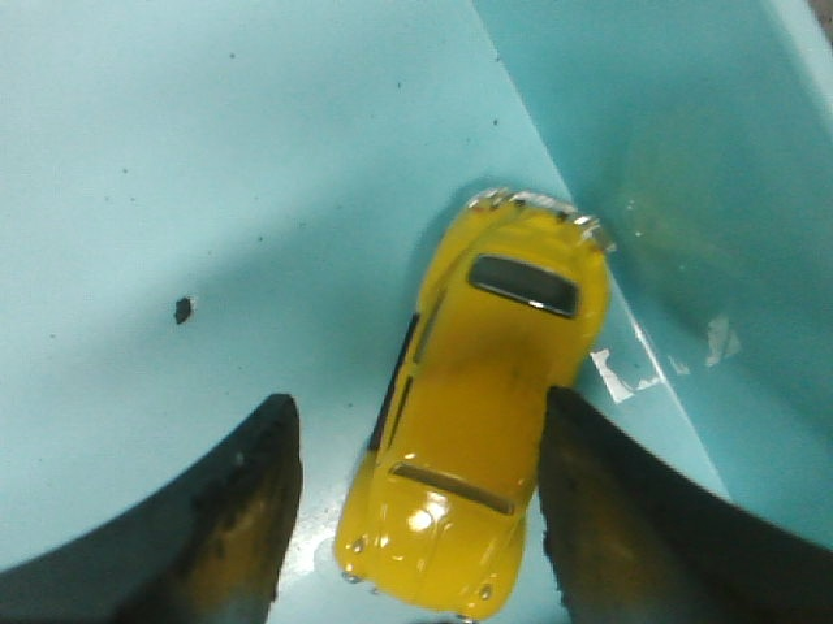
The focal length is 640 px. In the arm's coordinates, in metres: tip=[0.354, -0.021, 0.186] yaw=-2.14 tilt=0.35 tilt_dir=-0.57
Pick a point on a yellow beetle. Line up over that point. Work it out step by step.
Yellow beetle: at (504, 328)
Where the gripper would land: (412, 435)
Offset right in the picture ≈ 0.020 m
Offset up in the picture ≈ 0.025 m
Picture right, in the arm's axes = (cos(yaw), sin(yaw)) = (cos(-2.14), sin(-2.14)) = (-0.539, -0.842)
Picture up, in the arm's axes = (-sin(yaw), cos(yaw)) = (0.842, -0.539)
Move = offset right × picture right + offset up × picture up = 0.020 × (-0.539, -0.842) + 0.025 × (0.842, -0.539) = (0.010, -0.030) m
Target = tip + move = (0.354, -0.021) + (0.010, -0.030) = (0.364, -0.051) m
Distance to move = √(0.010² + (-0.030)²) = 0.032 m
Lined up before moving (within 0.02 m)? 0.032 ≥ 0.02, so no
